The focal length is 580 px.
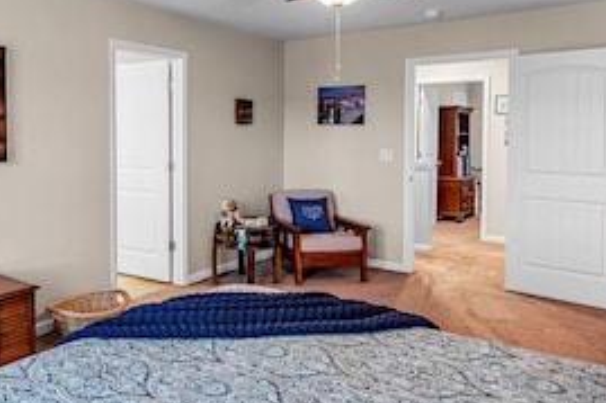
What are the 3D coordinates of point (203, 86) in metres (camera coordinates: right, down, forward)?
(-0.90, -1.03, 5.02)

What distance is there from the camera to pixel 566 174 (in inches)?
203

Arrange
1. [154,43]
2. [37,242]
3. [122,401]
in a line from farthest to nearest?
[154,43], [37,242], [122,401]

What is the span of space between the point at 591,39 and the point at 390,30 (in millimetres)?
1530

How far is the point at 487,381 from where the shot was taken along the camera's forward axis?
190 centimetres

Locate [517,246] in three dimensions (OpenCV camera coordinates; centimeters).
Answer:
(164, 33, 541)

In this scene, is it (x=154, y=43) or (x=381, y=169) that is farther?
(x=381, y=169)

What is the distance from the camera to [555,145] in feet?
16.9

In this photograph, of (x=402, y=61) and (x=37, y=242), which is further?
(x=402, y=61)

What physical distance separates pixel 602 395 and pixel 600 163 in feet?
11.6

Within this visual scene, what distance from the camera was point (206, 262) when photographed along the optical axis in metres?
5.27

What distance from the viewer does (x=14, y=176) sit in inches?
132

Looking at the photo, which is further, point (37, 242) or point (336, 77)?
point (336, 77)

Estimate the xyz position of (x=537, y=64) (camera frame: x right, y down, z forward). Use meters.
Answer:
(1.76, -1.12, 5.10)

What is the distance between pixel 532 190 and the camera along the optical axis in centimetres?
529

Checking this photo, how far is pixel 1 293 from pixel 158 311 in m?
1.21

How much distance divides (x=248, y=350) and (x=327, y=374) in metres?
0.29

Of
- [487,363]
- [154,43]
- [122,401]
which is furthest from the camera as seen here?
[154,43]

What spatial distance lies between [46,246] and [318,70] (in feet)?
11.3

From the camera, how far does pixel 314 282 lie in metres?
5.41

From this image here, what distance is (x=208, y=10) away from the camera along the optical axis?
446 cm

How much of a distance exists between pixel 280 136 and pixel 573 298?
2.86m

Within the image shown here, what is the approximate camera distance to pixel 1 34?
3.16m
